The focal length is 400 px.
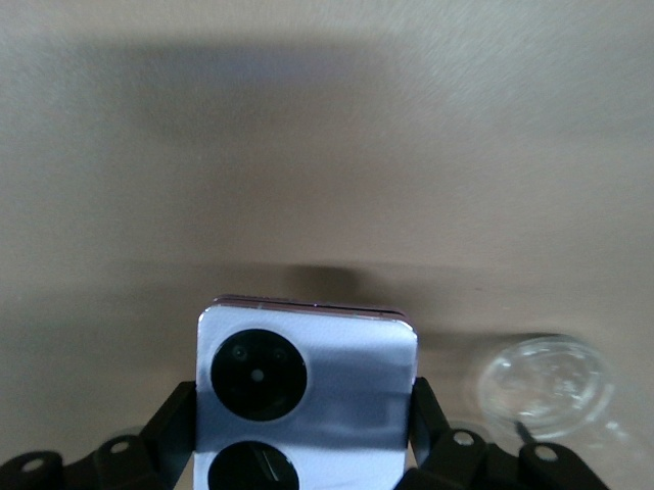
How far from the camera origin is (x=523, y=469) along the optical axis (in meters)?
0.098

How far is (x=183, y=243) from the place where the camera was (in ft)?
0.540

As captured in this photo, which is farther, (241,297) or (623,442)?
(623,442)

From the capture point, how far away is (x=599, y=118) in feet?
0.460

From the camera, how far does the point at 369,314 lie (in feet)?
0.439

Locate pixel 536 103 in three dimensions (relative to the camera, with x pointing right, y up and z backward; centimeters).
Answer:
(7.3, 5.1, -13.9)

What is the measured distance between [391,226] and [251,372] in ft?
0.251

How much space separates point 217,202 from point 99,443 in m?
0.162

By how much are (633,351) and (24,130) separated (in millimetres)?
273

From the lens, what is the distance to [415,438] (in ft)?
0.438

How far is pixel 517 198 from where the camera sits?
0.502ft

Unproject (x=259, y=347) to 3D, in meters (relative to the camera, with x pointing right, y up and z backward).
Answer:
(-0.024, -0.034, -0.133)

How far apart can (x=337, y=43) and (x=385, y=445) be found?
13.8 centimetres

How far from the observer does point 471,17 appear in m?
0.128

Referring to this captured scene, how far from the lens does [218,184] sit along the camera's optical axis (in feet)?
0.504

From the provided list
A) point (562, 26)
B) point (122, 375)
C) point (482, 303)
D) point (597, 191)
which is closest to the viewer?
point (562, 26)

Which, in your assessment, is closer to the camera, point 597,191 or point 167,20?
point 167,20

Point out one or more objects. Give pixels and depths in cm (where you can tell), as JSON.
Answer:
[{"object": "phone", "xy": [307, 393], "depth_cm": 13.5}, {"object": "clear round lid", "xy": [547, 386]}]
